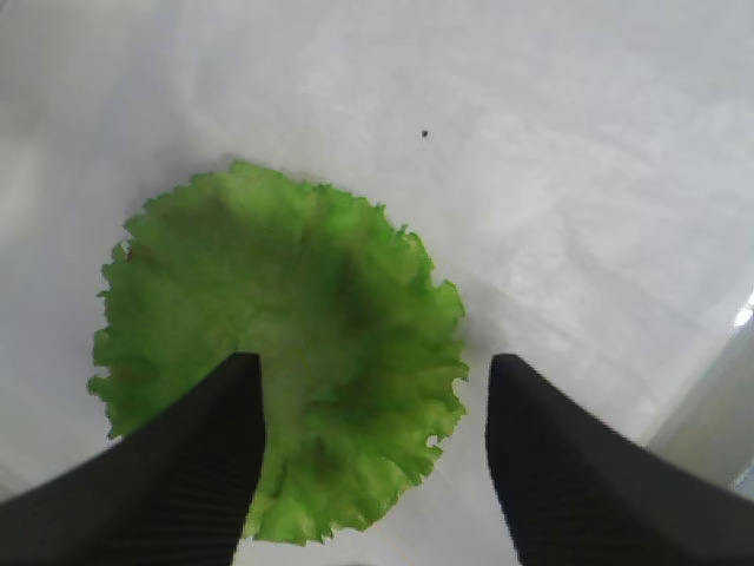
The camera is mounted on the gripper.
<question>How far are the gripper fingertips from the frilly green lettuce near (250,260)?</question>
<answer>Around 70 mm.</answer>
